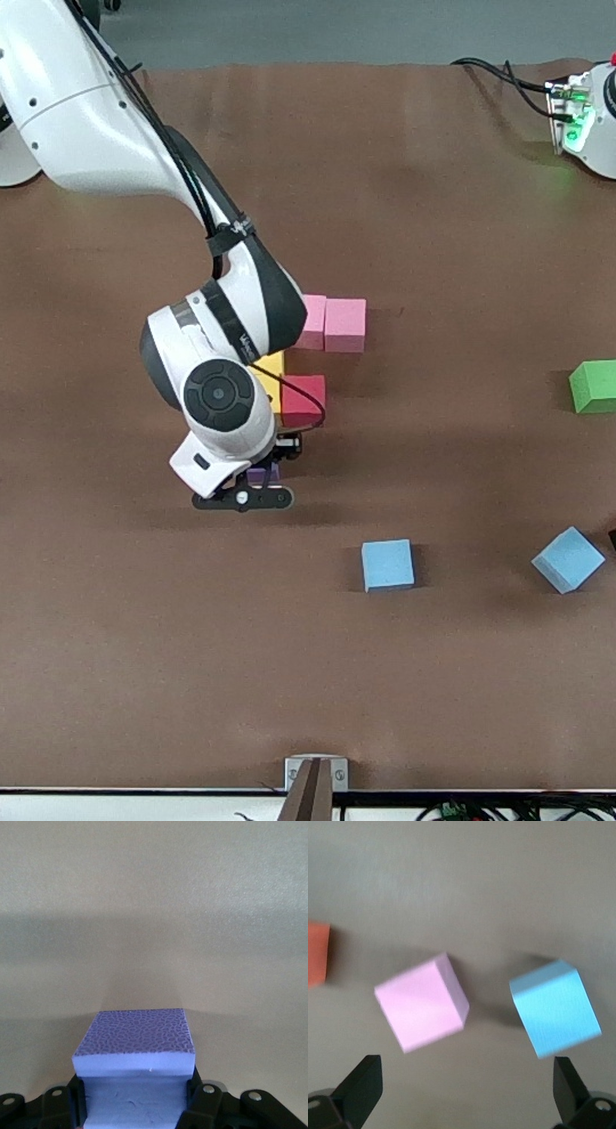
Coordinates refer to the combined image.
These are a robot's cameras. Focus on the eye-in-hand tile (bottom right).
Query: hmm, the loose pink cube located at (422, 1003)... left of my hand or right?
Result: left
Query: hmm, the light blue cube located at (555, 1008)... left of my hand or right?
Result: right
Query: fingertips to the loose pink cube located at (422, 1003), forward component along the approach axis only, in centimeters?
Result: about 9.2 centimeters
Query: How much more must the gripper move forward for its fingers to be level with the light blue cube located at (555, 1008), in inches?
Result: about 3.4 inches
